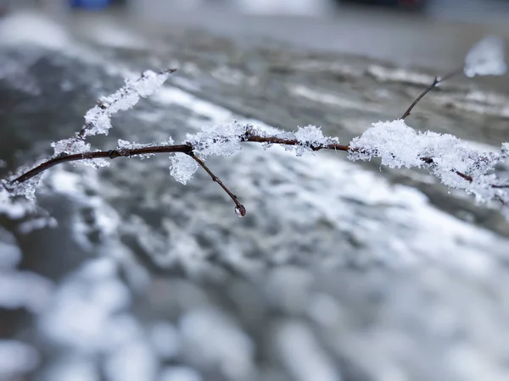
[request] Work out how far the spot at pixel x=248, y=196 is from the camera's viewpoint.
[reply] Roughly 26.6 cm.
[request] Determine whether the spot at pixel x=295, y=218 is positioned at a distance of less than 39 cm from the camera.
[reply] Yep.
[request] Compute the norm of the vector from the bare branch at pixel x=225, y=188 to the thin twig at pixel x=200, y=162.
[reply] Roughly 1.0 cm.
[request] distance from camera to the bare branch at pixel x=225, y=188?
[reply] Roughly 18.1 cm.
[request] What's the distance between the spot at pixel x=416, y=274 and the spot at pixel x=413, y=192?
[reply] Roughly 3.4 cm.
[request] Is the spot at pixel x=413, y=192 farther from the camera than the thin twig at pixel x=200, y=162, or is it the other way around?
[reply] The spot at pixel x=413, y=192.
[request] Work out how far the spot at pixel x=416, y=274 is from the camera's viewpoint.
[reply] Roughly 24.6 cm.
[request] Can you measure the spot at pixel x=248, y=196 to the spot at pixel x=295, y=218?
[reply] Roughly 2.2 cm.
